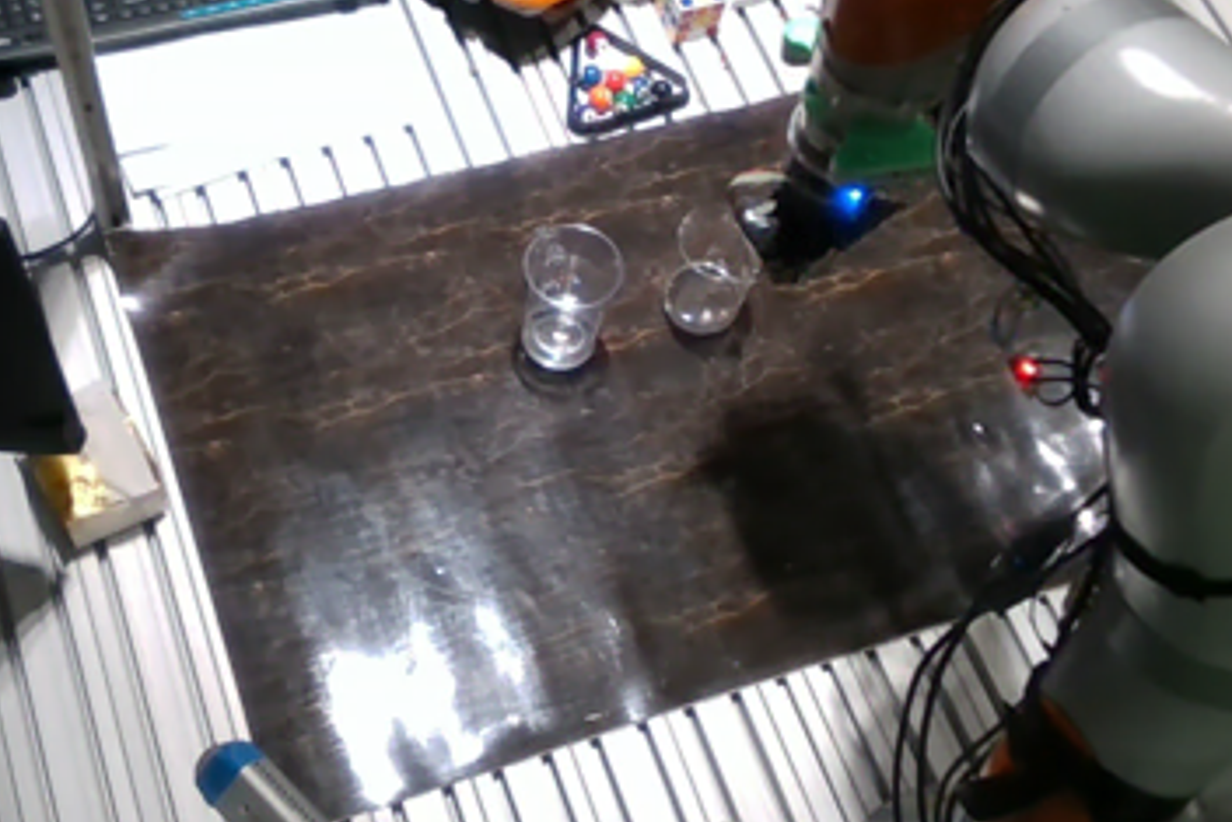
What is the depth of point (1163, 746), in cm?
88.6
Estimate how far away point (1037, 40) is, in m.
0.863
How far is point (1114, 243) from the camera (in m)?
0.862
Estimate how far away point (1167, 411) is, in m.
0.727
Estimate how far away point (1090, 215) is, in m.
0.851
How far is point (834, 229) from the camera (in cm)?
127.1
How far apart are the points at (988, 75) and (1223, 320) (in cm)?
23.9
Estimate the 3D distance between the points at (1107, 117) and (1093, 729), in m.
0.346
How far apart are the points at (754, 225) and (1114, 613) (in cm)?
47.4
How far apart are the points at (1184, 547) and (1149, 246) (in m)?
0.173
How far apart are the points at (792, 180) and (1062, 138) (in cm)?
38.9
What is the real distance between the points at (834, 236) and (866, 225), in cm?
2.9
